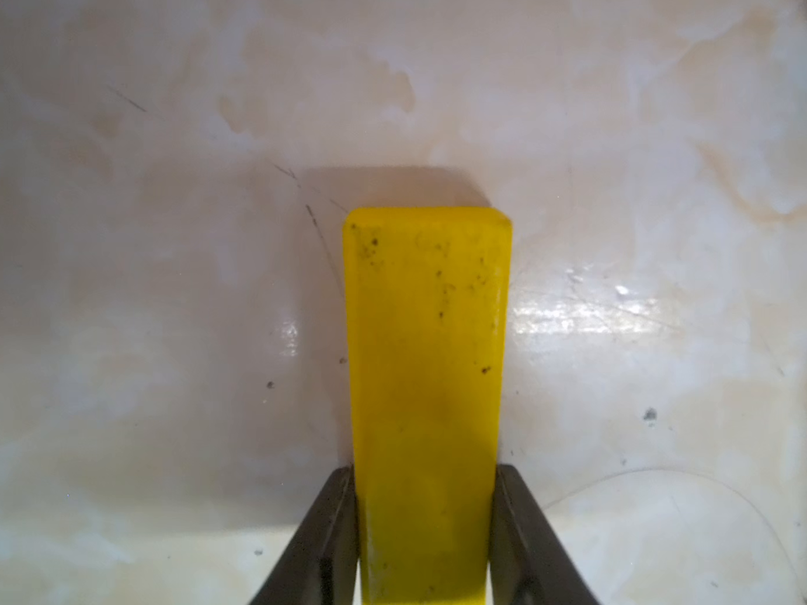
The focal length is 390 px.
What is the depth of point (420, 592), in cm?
8.7
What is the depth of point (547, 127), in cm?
7.7
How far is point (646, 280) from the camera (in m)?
0.087
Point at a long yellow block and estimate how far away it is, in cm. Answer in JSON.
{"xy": [424, 258], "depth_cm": 6.8}
